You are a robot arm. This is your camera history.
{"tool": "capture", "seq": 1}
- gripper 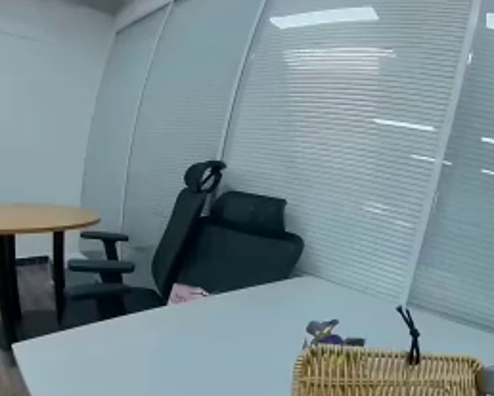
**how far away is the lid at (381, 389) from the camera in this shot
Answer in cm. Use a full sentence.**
Looking through the camera, the lid at (381, 389) is about 18 centimetres away.

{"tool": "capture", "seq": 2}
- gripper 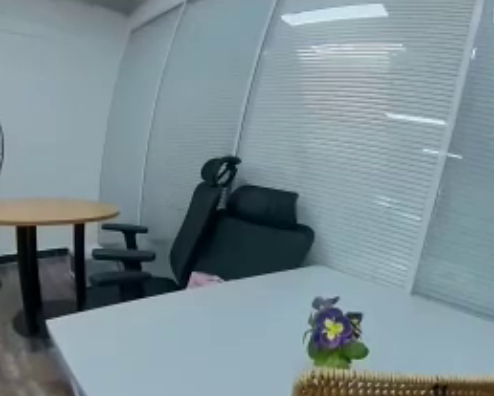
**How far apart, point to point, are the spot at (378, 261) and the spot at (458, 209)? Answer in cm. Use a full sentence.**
From the spot at (378, 261) to the spot at (458, 209) it is 38 centimetres.

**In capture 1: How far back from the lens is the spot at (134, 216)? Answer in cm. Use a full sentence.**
The spot at (134, 216) appears at a camera distance of 232 centimetres.

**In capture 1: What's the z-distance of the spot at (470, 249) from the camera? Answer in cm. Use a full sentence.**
Along the camera's viewing axis, the spot at (470, 249) is 76 centimetres out.

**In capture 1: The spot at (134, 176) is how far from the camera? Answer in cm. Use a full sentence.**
The camera sees the spot at (134, 176) at a depth of 236 centimetres.

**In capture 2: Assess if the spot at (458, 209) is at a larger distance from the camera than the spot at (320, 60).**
no

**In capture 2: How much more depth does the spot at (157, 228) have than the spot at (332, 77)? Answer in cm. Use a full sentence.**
The depth offset of the spot at (157, 228) relative to the spot at (332, 77) is 101 centimetres.

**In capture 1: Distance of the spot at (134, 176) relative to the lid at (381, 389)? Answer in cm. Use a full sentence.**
The spot at (134, 176) lies at a distance from the lid at (381, 389) of about 239 centimetres.

